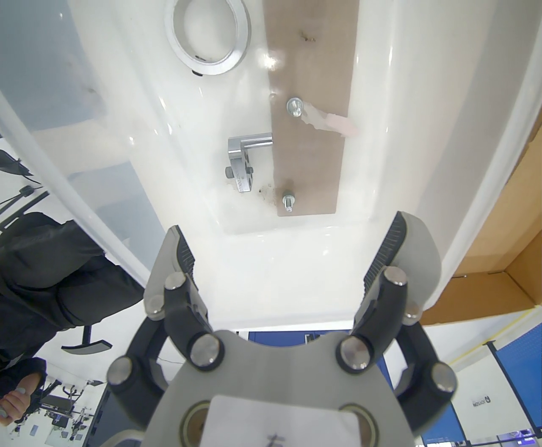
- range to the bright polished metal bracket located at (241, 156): 15.1 cm.
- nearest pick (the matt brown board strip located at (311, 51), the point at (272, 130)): The matt brown board strip located at (311, 51).
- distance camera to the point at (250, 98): 14.6 cm.
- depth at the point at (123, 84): 13.4 cm.
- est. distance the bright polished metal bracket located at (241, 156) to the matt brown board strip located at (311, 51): 8.9 cm.
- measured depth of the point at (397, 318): 6.6 cm.
